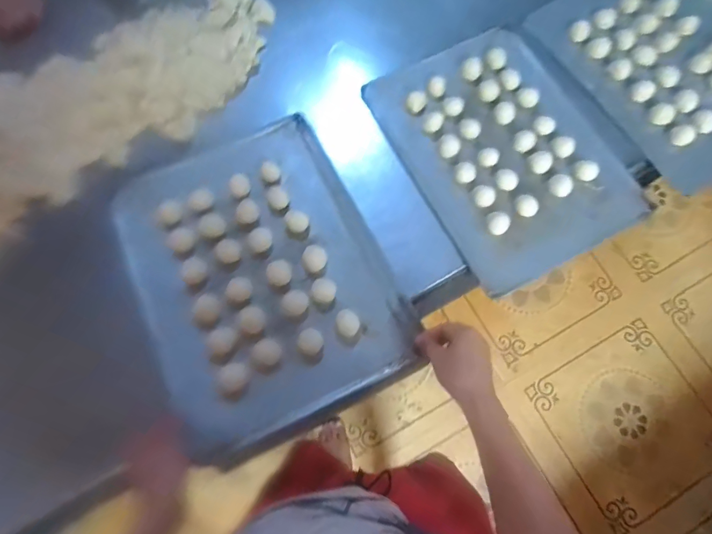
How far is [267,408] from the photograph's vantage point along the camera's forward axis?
0.567 meters

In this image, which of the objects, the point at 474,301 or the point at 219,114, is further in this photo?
the point at 474,301

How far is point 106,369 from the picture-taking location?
32.21 inches

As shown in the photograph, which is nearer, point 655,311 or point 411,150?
point 411,150

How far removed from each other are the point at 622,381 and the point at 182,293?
1478 mm

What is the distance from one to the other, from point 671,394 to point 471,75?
1.319 metres

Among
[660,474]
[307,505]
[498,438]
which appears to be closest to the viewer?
[498,438]

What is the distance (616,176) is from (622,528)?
3.931 ft

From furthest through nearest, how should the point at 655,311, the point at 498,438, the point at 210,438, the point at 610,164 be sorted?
the point at 655,311 > the point at 610,164 > the point at 210,438 > the point at 498,438

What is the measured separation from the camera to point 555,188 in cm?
70.1

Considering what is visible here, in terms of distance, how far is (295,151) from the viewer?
69.2cm

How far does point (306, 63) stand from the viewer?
805mm

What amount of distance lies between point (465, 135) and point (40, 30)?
98.5 cm

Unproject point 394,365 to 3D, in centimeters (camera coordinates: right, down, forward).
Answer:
(5.5, 14.0, 59.9)

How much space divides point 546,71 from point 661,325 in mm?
1166

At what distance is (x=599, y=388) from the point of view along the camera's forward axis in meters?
1.435

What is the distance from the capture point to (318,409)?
569 mm

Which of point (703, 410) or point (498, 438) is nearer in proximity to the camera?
point (498, 438)

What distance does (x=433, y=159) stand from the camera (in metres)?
0.733

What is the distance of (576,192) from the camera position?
2.366 ft

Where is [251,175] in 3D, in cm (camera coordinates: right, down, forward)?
(-16.4, -14.3, 66.0)

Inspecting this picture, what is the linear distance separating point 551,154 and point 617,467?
1.187 m

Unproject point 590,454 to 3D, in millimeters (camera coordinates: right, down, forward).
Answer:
(775, 619, 1388)
